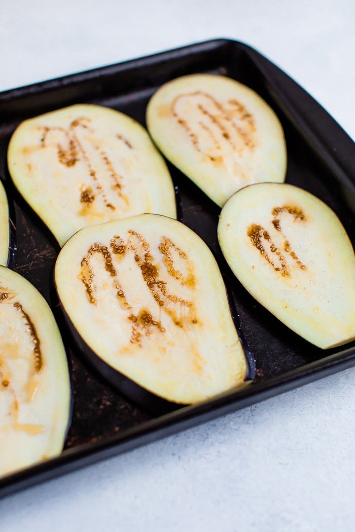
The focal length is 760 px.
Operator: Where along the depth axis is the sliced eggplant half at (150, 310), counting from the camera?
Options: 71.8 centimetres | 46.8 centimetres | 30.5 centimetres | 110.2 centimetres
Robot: 46.8 centimetres
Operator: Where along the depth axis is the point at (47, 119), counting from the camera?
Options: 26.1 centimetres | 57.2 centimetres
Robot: 57.2 centimetres
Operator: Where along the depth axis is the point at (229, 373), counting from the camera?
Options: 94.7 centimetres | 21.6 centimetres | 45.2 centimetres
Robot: 45.2 centimetres
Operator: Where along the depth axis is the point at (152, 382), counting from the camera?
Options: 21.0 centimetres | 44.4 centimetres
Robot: 44.4 centimetres
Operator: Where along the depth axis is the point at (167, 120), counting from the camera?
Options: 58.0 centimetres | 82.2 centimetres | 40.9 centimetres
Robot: 58.0 centimetres
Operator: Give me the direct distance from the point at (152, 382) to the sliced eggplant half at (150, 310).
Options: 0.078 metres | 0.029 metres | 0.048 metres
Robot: 0.048 metres
